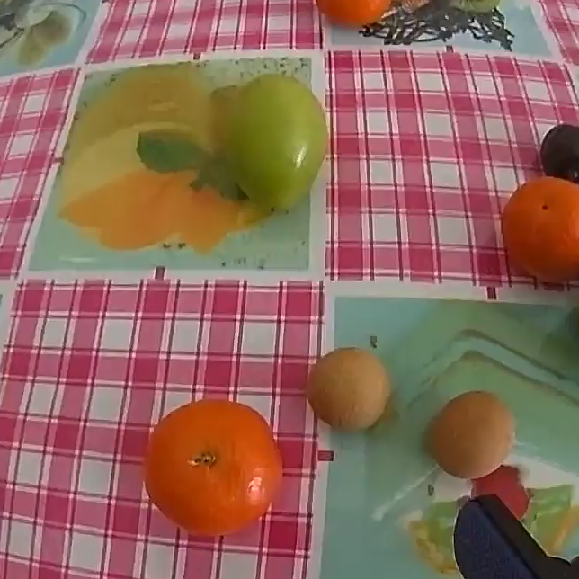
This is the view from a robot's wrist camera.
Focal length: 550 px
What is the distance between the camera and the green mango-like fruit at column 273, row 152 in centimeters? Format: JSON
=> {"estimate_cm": 18.5}
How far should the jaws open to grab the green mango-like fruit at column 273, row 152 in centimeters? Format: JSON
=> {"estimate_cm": 3.6}
